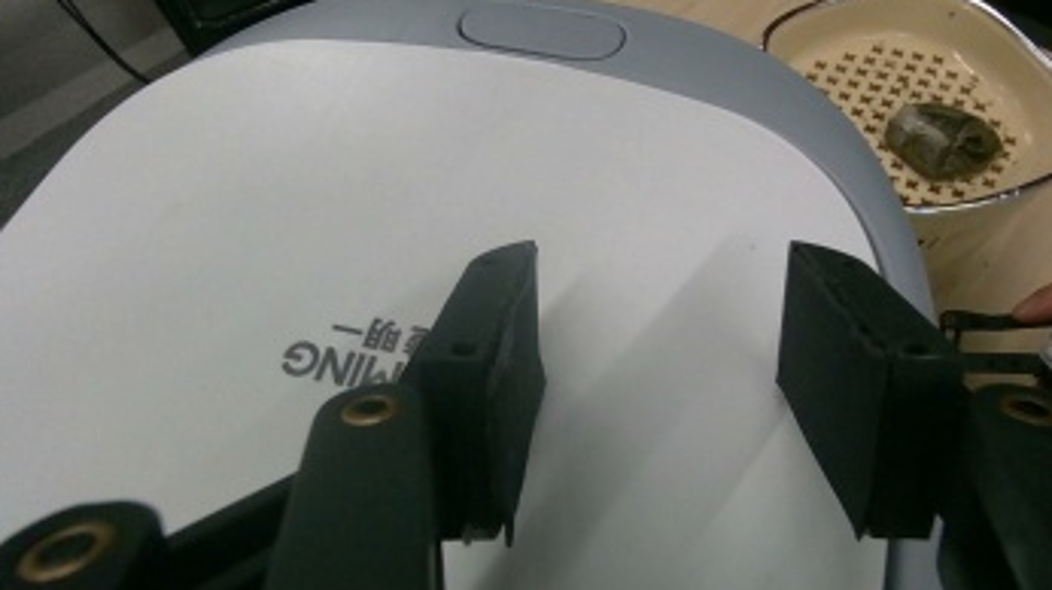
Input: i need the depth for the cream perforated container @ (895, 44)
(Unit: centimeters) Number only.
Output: 37.4
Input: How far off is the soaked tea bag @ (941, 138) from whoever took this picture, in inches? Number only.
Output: 12.5
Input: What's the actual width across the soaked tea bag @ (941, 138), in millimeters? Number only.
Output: 51
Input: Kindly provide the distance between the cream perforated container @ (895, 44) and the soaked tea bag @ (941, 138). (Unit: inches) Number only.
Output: 3.4
